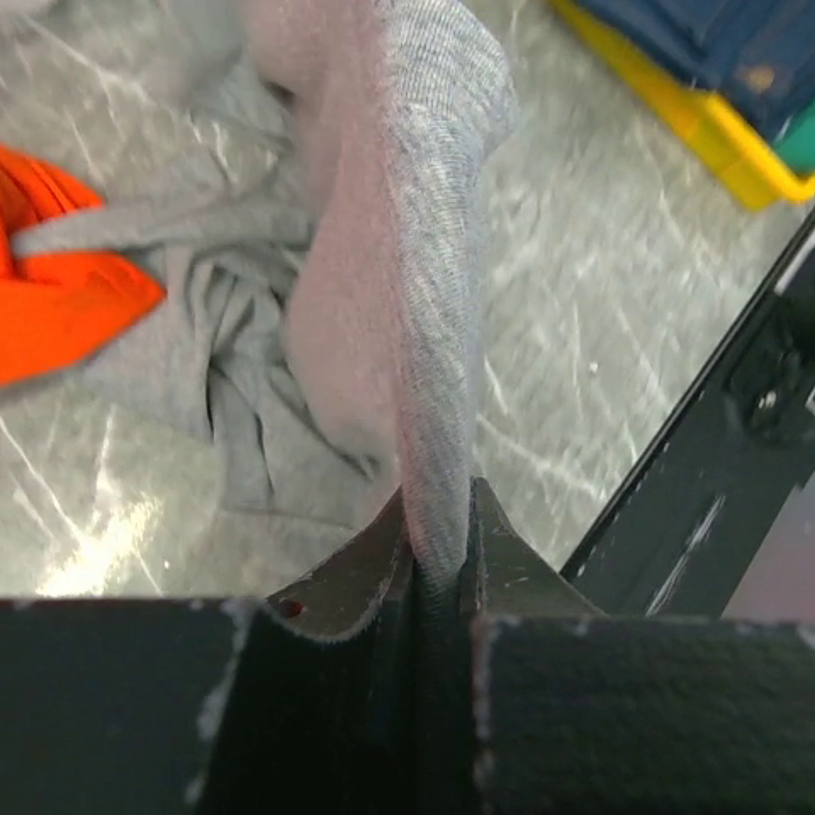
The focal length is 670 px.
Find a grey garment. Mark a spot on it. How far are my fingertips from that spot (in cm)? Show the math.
Where the fingertips would meet: at (453, 490), depth ≈ 14.9 cm
Grey garment: at (201, 365), depth ≈ 36.0 cm
Ahead = object depth - fingertip depth = 36.0 - 14.9 = 21.1 cm
Right of the fingertips ≈ -14.6 cm
Down from the fingertips ≈ -4.3 cm
Total distance = sqrt(ahead^2 + right^2 + down^2) = sqrt(21.1^2 + (-14.6)^2 + (-4.3)^2) = 26.0 cm
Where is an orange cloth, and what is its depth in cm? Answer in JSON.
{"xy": [19, 321], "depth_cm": 33.0}
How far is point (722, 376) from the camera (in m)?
0.554
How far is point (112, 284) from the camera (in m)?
0.349
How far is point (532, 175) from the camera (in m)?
0.531
